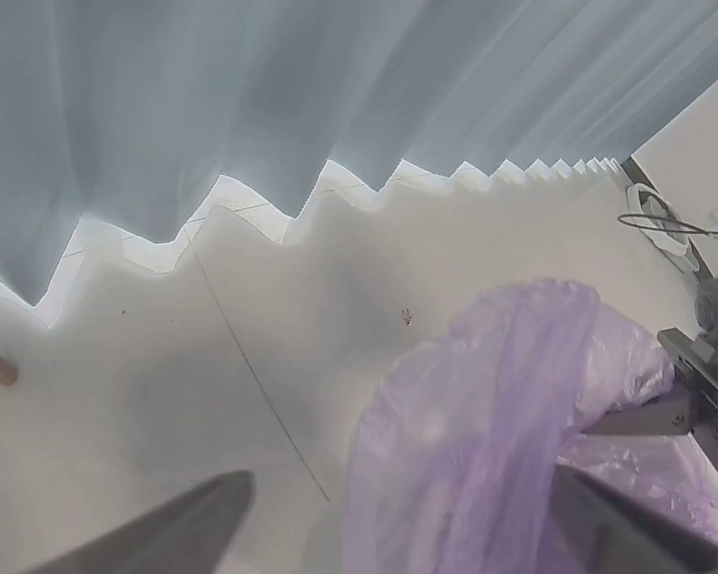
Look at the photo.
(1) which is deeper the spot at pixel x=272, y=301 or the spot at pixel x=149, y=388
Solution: The spot at pixel x=272, y=301 is further away.
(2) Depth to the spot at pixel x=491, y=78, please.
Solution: I'd say 23.7 in.
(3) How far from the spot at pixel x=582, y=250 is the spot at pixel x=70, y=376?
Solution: Around 50.7 in, point to point.
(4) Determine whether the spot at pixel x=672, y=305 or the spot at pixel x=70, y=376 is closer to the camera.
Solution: Looks like the spot at pixel x=70, y=376.
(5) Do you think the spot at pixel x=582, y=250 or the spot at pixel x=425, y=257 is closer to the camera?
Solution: The spot at pixel x=425, y=257, it seems.
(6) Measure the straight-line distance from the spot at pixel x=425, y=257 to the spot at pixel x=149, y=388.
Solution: Estimated: 21.4 in.
